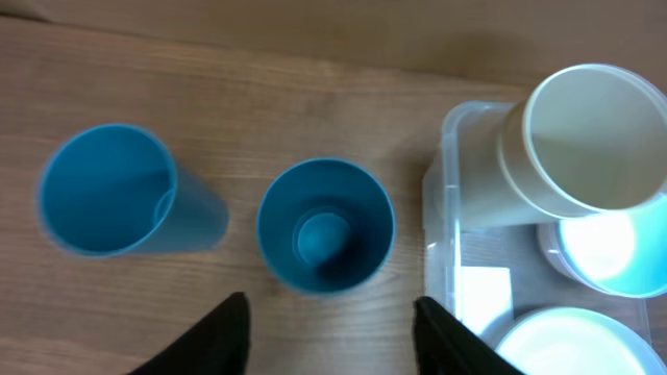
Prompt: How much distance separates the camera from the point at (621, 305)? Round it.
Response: 15 inches

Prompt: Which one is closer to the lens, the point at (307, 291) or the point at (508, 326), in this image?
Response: the point at (307, 291)

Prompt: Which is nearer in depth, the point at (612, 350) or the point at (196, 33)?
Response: the point at (612, 350)

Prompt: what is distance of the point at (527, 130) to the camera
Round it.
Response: 7 inches

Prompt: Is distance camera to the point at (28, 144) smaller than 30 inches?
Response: yes

